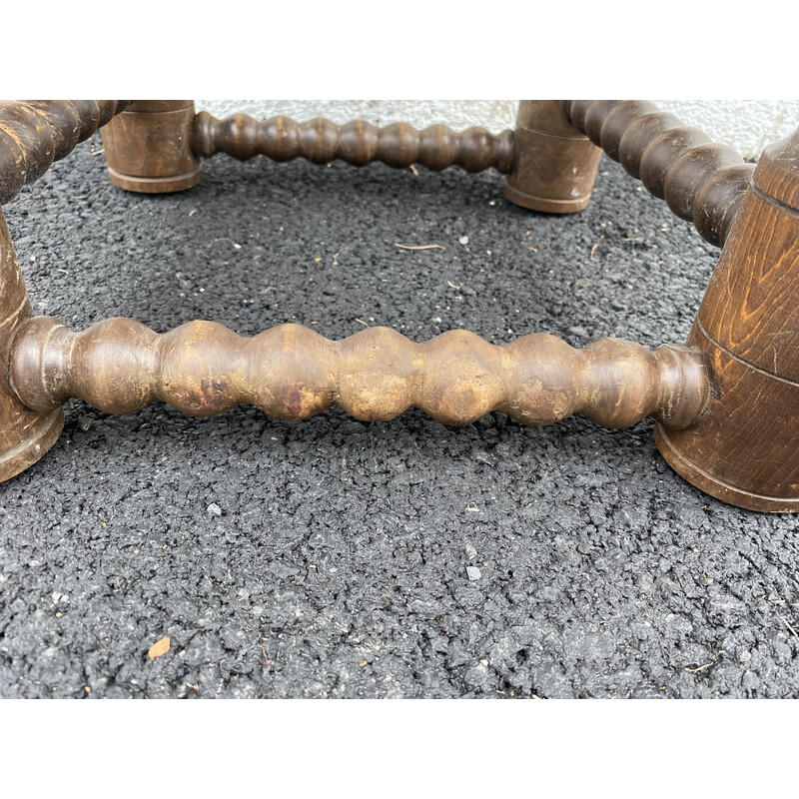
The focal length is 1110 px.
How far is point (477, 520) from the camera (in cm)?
53.6
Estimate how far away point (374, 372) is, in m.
0.52
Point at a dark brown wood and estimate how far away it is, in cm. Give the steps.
Position in the image: (355, 372)
Edge pixels: (15, 362), (709, 387)
Size in the image = √((709 − 15)² + (387 − 362)²) = 694 px
Physical size ≈ 33.0 cm
Distance from the camera = focal length × physical size ÷ size in the image = 1110 × 33.0 ÷ 694 = 52.8 cm
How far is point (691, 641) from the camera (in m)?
0.50
